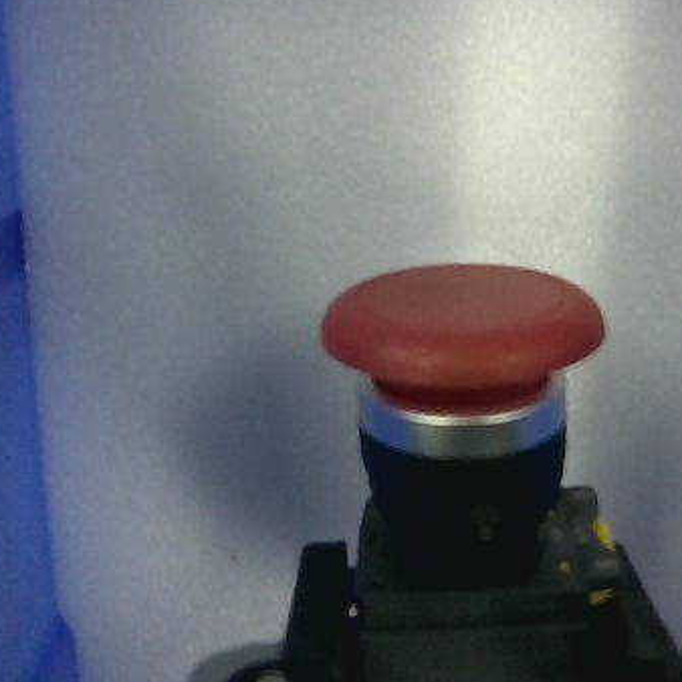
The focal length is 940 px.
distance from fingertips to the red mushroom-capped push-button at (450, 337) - 6 cm
